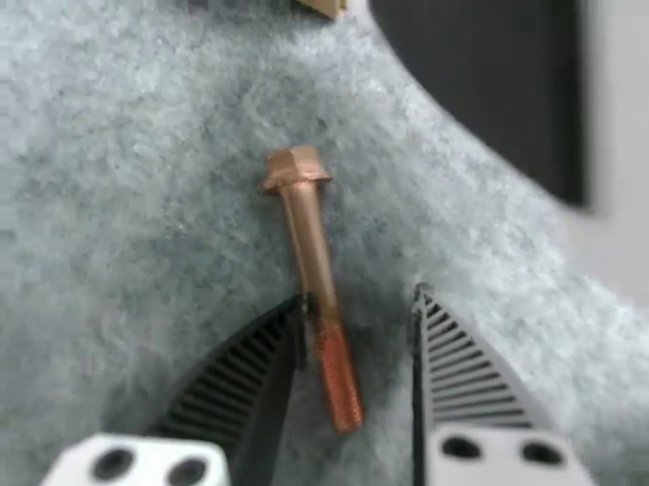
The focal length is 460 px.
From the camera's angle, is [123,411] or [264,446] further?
[123,411]

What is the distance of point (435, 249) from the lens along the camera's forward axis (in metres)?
0.124

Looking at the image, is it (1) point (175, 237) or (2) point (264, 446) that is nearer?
(2) point (264, 446)

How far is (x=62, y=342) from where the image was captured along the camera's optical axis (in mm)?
125

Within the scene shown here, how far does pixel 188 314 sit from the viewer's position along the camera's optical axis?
12.5cm

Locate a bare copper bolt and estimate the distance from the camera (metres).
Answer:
(305,233), 0.121 metres

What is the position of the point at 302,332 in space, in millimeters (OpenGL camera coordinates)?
(-6, -24, -119)

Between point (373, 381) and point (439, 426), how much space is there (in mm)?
43

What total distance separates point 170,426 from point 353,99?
9.5 centimetres

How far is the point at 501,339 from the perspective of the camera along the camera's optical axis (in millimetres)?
122

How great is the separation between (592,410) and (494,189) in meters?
0.063

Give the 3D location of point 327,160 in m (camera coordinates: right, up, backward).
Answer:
(0.001, 0.023, -0.128)

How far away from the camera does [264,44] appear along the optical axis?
13.3 cm

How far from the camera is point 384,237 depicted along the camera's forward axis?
0.125 m

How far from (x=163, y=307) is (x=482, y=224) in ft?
0.295

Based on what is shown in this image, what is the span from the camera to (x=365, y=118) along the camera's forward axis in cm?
12.9

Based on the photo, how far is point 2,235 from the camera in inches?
5.06
